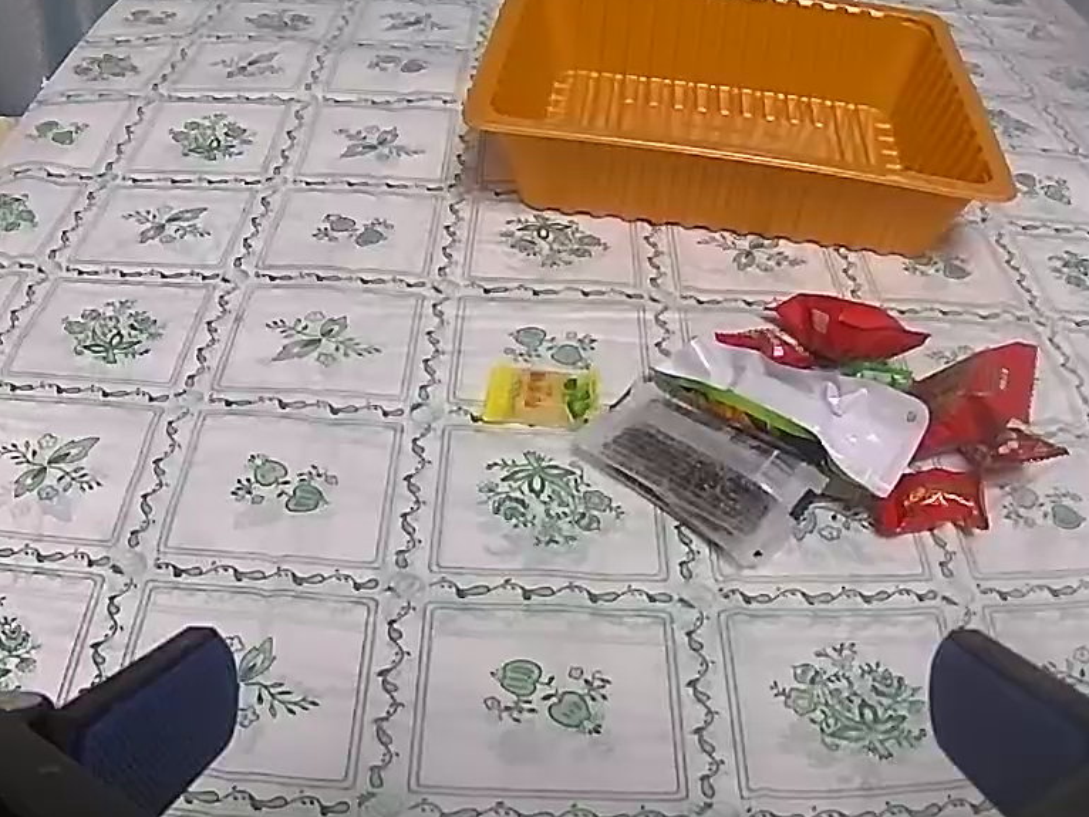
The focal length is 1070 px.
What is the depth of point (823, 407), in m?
0.413
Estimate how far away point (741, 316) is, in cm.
49.3
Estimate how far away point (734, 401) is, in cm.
42.0
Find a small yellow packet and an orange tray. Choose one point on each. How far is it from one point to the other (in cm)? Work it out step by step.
Small yellow packet: at (522, 395), depth ≈ 43.0 cm
Orange tray: at (727, 107), depth ≈ 64.3 cm
Offset across the image ≈ 20.9 cm
Depth offset = 64.3 - 43.0 = 21.3 cm
Total distance = √(offset across the image² + depth offset²) = √(20.9² + 21.3²) = 29.8 cm
